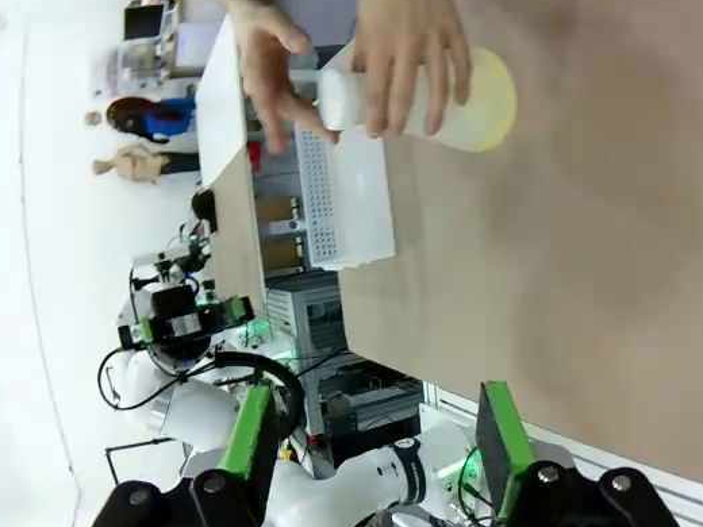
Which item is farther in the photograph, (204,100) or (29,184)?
(29,184)

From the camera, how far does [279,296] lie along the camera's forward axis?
1998 mm

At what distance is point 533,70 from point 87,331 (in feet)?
12.56

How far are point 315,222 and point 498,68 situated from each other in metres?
0.52

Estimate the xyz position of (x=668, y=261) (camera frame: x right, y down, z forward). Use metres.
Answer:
(0.269, -0.004, 0.360)

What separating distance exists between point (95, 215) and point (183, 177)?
2.608ft

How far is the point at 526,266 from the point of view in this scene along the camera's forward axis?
524 millimetres

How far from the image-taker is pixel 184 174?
3.89 metres

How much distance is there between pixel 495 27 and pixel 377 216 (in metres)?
0.35

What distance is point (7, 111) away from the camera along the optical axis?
3170mm

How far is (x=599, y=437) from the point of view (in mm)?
443

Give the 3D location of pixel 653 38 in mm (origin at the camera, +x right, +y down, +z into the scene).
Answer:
(255, -194, 333)

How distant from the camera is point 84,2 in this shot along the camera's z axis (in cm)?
341.0

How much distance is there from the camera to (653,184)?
0.36 metres

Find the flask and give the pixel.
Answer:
(471, 102)

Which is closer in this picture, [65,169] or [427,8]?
[427,8]

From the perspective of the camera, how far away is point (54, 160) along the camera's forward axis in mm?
3375

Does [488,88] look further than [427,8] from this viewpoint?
Yes
